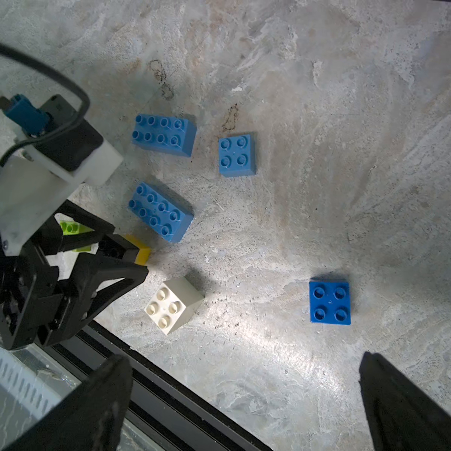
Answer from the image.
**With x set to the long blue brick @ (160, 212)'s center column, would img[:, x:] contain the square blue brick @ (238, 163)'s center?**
yes

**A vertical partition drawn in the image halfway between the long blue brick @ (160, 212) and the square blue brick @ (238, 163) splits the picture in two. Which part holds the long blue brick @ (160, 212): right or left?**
left

